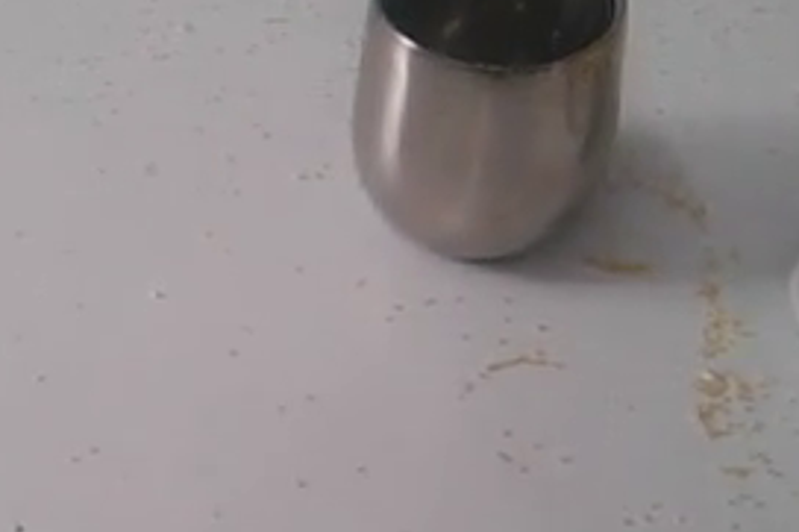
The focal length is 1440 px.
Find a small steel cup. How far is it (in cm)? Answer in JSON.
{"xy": [483, 124], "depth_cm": 37.8}
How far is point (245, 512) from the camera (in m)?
0.369
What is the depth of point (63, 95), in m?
0.492
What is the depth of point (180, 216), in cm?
44.8
